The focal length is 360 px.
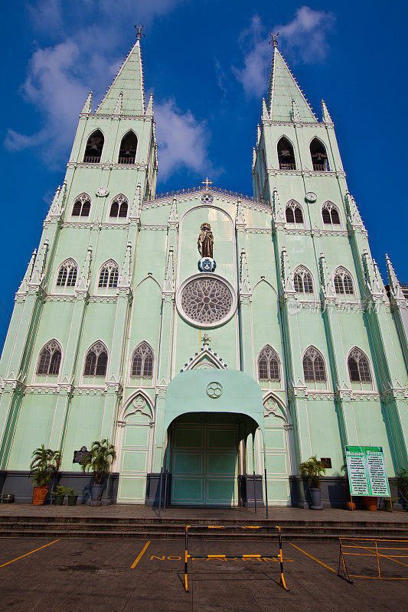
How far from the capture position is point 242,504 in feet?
60.6

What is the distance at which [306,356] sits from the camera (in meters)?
21.4

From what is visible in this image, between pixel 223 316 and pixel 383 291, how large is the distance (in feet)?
32.4

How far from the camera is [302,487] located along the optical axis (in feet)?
58.6

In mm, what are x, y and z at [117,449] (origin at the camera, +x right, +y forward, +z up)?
(-4526, 19047, -7510)

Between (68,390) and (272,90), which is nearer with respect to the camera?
(68,390)

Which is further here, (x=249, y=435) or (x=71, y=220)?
(x=71, y=220)

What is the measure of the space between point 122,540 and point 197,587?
16.2 feet

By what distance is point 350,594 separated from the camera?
6.08 metres

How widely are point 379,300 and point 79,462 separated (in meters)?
18.9

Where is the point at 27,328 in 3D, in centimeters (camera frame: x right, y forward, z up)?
(-973, 2012, -125)

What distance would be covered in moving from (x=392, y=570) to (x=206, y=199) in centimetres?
2336

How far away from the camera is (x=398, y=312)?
851 inches

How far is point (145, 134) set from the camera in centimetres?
2878

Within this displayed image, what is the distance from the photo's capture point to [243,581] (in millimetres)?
6801

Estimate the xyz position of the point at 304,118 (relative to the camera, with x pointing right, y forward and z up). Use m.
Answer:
(8.47, 30.73, 15.80)

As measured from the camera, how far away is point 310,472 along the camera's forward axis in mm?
17422

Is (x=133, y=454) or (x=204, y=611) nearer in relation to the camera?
(x=204, y=611)

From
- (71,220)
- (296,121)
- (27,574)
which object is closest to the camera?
(27,574)

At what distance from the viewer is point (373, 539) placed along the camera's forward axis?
10.3 m

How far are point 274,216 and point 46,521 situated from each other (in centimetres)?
2177

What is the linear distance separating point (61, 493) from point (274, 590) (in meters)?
13.9

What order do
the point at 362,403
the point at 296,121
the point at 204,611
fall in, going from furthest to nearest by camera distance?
the point at 296,121 > the point at 362,403 > the point at 204,611
